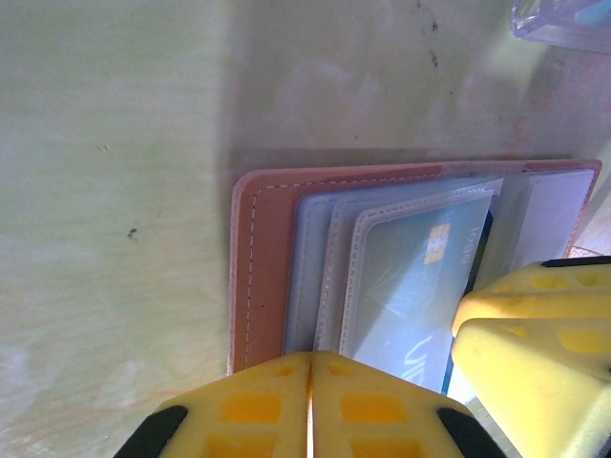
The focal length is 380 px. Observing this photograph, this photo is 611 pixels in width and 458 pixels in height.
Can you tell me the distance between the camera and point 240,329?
0.270 feet

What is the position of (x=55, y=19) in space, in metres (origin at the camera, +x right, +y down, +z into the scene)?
(-0.034, -0.028, 0.051)

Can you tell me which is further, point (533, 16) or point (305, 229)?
point (533, 16)

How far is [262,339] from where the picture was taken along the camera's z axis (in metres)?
0.086

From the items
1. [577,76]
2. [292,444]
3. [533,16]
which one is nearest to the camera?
[292,444]

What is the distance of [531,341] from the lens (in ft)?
0.305

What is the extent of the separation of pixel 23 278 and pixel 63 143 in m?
0.023

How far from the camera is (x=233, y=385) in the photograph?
0.072 meters

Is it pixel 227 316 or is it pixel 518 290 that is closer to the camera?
pixel 227 316

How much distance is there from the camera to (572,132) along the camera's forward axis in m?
0.143

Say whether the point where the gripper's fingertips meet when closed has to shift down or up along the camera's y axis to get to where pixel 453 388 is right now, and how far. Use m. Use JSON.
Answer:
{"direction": "down", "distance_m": 0.031}

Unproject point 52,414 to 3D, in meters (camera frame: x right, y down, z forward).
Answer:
(-0.048, 0.035, 0.070)

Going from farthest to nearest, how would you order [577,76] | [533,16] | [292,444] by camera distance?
[577,76] > [533,16] > [292,444]

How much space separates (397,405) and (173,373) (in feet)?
0.158

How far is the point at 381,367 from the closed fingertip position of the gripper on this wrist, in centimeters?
2.4

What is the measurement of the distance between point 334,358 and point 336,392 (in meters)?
0.015

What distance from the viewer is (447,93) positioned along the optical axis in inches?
3.83

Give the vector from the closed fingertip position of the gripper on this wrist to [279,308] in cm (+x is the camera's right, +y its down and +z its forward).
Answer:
(-0.7, -1.2, -1.1)

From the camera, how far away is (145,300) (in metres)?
0.072

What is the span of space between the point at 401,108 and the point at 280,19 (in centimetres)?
3.7

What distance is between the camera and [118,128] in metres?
0.059

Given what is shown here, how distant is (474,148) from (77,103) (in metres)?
0.102

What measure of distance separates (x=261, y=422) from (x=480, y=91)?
10.0 centimetres

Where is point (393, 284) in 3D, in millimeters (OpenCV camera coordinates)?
(22, 14, 93)

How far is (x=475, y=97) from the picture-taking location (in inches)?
4.10

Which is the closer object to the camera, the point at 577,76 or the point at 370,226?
the point at 370,226

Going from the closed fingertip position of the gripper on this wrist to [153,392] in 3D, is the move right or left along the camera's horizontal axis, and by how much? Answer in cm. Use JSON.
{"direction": "left", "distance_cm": 3.4}
